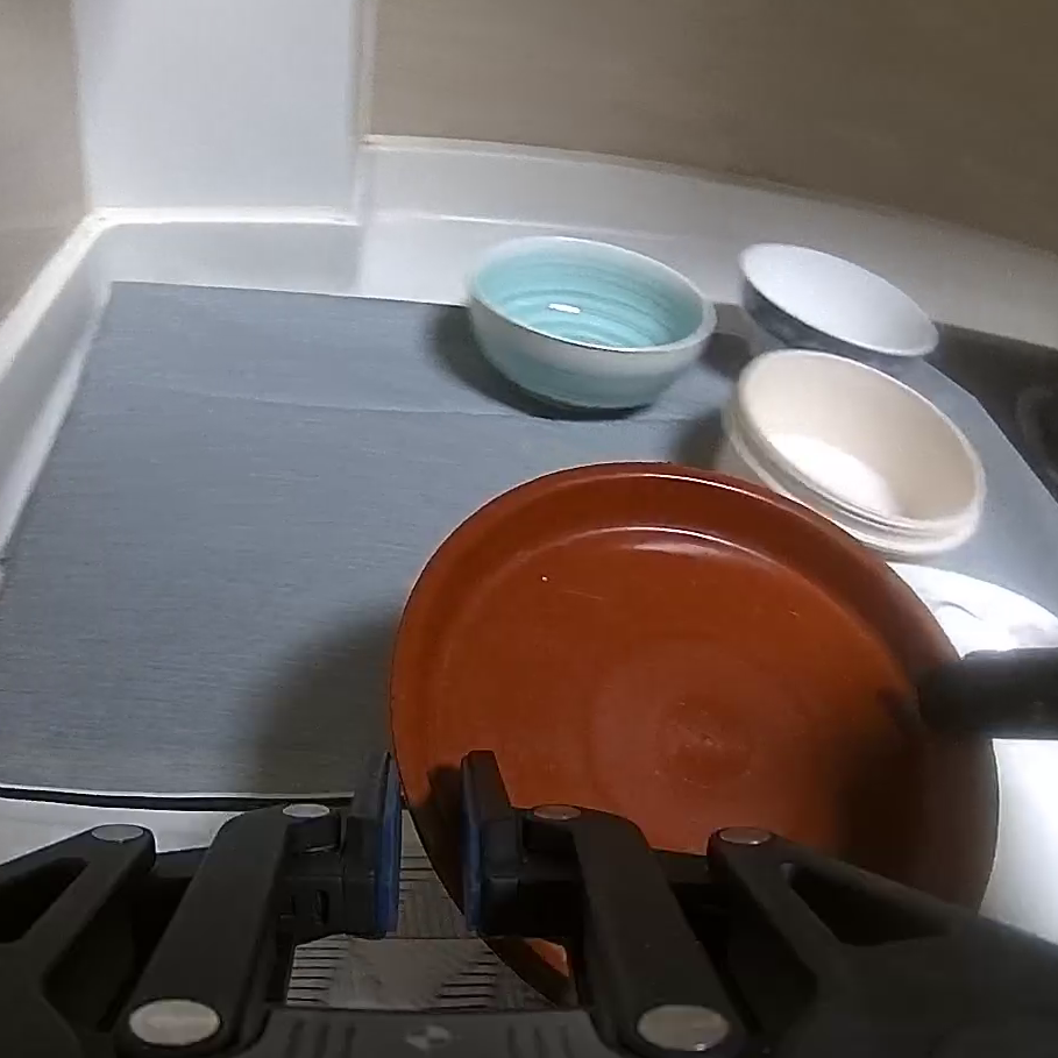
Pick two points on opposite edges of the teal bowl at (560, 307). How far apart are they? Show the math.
True span: about 10.5 cm
Opposite edges: (469, 296), (700, 354)
Apparent span = sqrt((700 - 469)^2 + (354 - 296)^2) = 238 px
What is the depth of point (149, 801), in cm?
23.9
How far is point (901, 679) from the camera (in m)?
0.195
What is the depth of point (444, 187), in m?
0.553
